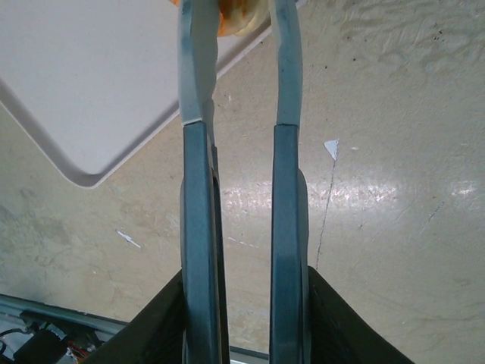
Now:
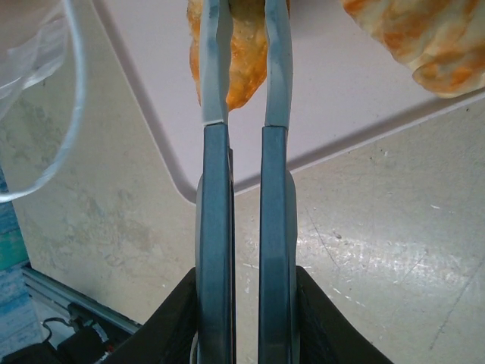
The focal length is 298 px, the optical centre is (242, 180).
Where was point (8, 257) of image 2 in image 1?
out of view
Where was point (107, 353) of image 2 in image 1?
[68, 349]
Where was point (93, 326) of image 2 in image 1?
[47, 327]
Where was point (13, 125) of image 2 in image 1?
out of view
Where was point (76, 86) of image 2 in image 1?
out of view
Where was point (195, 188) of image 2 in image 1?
[85, 171]
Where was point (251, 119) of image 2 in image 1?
[106, 89]
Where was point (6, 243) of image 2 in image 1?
out of view
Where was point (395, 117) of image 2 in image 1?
[225, 58]
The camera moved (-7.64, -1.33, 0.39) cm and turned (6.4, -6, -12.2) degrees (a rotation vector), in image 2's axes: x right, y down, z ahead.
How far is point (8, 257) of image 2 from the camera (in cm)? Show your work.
In image 1: out of view, so can't triangulate
Estimated depth ≈ 67.4 cm
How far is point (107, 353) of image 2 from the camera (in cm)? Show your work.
In image 1: (68, 349)
Lens distortion: small
With the camera's turn undone = (68, 349) rotated by (-6.4, 6, 12.2) degrees = (64, 345)
Disparity in x = 64 − 107 = -43 px
Pixels from centre = 64 − 242 = -178 px
Depth = (focal length × move right − pixels from centre × move ahead) / disparity = (298 × (-7.64) − (-178) × 0.39) / (-43) = (-2276.72 − (-69.42)) / (-43) = -2207.3 / (-43) = 51.3 cm
